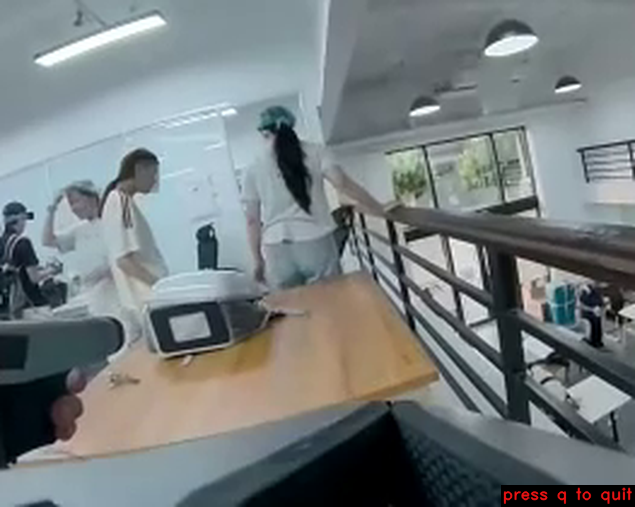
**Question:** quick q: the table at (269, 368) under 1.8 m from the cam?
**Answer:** yes

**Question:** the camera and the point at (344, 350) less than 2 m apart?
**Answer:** yes

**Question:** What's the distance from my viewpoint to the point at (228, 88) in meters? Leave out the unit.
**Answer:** 3.80

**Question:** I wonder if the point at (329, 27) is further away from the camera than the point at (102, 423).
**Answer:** yes

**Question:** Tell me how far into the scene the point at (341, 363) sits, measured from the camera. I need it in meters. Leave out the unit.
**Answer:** 0.82

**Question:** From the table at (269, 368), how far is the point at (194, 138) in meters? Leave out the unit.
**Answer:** 3.58

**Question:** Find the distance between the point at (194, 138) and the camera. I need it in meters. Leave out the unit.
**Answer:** 3.91

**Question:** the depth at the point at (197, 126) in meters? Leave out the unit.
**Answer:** 3.89

